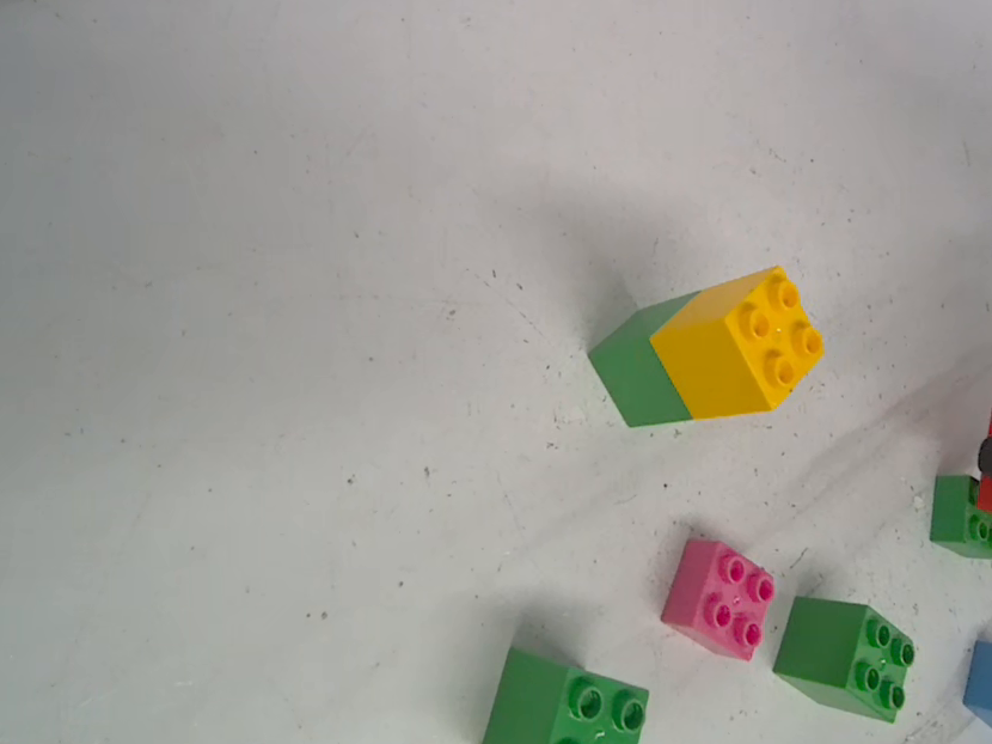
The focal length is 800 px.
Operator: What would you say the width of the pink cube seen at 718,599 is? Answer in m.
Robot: 0.037 m
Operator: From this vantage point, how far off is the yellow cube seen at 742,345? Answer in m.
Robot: 0.241 m
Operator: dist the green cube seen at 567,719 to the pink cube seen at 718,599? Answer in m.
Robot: 0.079 m
